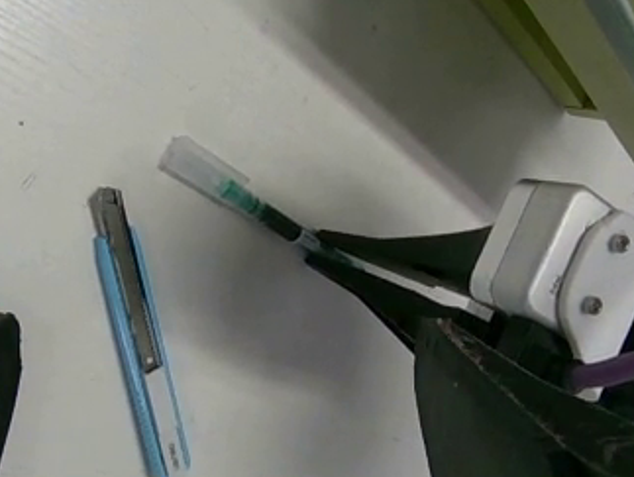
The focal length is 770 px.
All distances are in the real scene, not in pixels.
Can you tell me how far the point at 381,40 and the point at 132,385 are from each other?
204 millimetres

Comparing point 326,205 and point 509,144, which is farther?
point 509,144

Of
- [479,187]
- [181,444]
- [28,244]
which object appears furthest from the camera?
[479,187]

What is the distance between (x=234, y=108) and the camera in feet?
1.082

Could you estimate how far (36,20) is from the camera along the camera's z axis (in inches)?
10.16

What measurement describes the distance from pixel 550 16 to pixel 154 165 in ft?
0.558

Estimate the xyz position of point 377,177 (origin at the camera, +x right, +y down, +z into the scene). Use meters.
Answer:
(0.031, -0.032, 0.409)

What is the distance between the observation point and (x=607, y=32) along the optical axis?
0.275 meters

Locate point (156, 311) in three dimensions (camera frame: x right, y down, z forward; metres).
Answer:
(-0.068, 0.030, 0.319)

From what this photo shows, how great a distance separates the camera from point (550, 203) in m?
0.225

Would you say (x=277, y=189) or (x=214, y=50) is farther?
(x=277, y=189)

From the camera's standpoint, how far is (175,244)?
32.5 centimetres

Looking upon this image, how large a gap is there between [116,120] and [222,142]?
0.054 meters

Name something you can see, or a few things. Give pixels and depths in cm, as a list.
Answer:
- blue cutter [142, 338]: 31.6 cm

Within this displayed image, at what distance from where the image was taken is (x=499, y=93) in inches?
18.48

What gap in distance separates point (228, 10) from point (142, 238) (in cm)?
10.0

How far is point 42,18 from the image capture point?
0.260 m

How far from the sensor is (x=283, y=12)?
1.101ft
